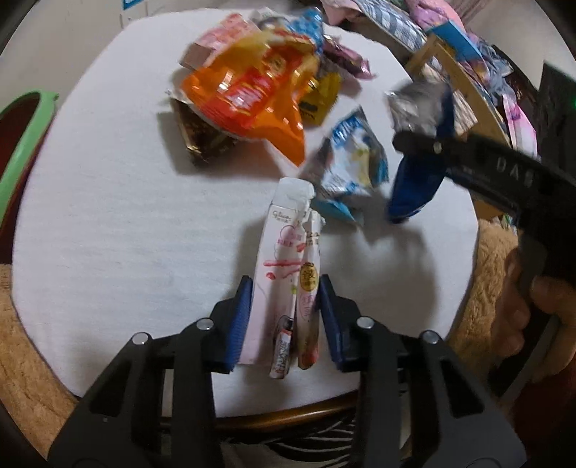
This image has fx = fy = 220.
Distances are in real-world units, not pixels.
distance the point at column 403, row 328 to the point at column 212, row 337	5.9 inches.
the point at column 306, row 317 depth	3.9 inches.
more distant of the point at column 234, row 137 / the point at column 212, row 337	The point at column 234, row 137.
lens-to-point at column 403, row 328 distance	6.0 inches.
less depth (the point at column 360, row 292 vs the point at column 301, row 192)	The point at column 301, row 192.
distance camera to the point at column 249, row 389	4.4 inches.
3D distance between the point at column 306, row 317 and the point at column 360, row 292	2.6 inches.
